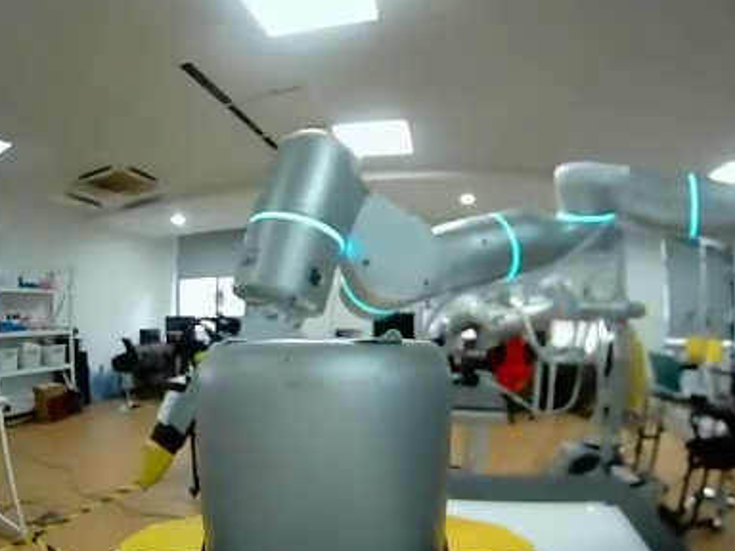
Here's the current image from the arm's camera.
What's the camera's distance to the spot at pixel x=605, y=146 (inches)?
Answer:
117.5 in.
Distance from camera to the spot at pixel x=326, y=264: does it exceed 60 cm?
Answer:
Nope.
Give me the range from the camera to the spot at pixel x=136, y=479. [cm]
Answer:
212.9 cm.
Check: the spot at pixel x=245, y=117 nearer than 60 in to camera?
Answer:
Nope.
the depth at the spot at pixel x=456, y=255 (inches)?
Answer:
18.1 in.
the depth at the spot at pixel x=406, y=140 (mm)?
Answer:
3333 mm.
